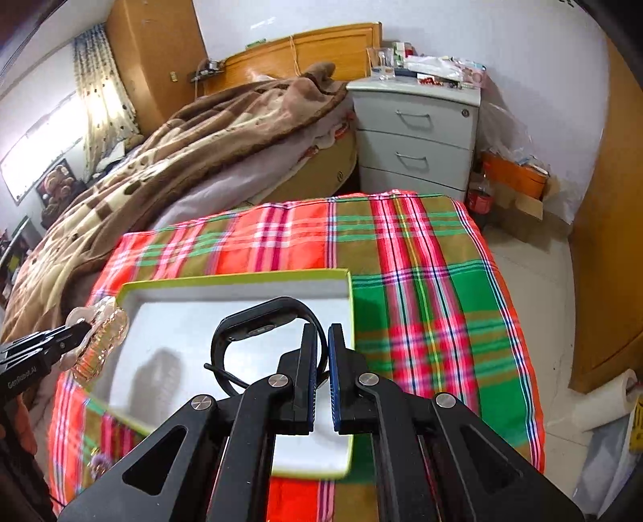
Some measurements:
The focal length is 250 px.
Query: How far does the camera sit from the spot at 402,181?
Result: 77.3 cm.
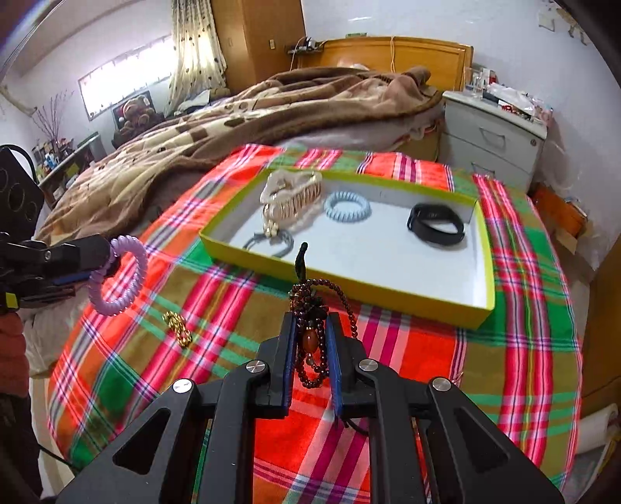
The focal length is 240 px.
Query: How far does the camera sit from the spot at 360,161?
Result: 34.9 cm.
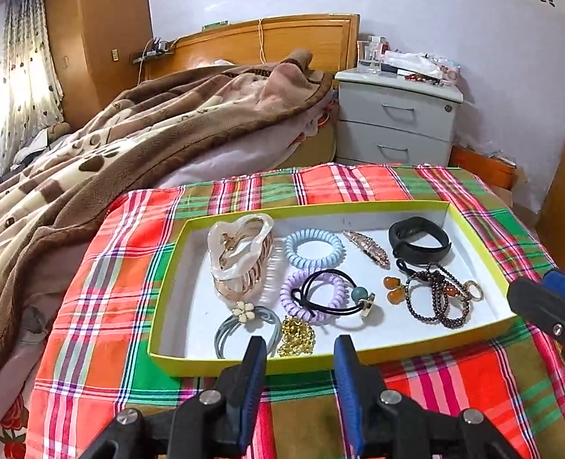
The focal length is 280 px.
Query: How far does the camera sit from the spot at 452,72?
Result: 82.2 cm.
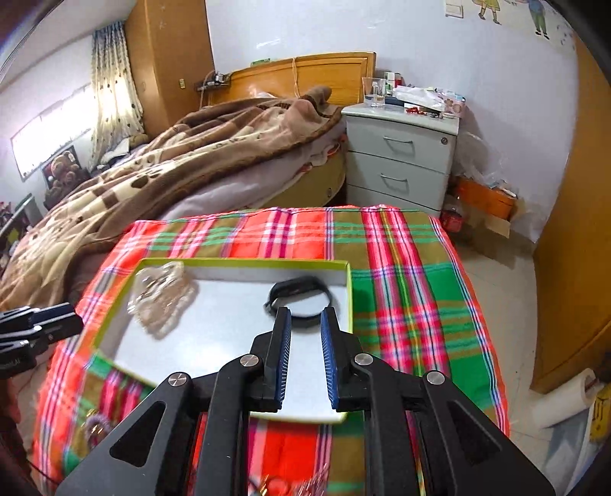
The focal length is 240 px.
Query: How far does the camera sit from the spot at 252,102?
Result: 110.8 cm.
